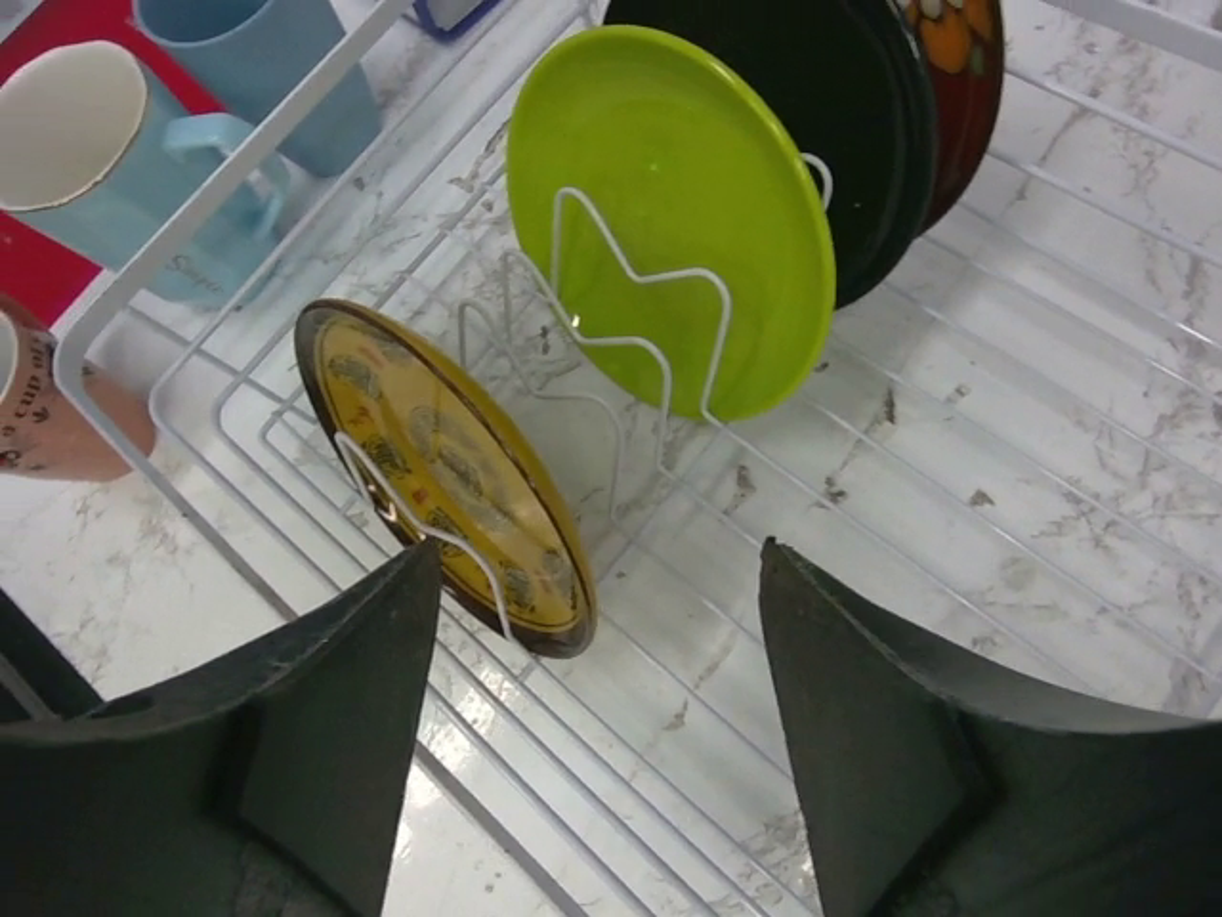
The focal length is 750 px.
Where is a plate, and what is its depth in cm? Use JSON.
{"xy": [451, 453], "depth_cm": 27.1}
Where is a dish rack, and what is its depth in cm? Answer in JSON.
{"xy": [995, 457], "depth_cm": 30.3}
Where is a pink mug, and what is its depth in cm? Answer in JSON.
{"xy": [48, 440], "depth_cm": 32.4}
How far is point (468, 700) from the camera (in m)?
0.317
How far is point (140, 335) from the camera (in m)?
0.408
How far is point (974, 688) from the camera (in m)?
0.079
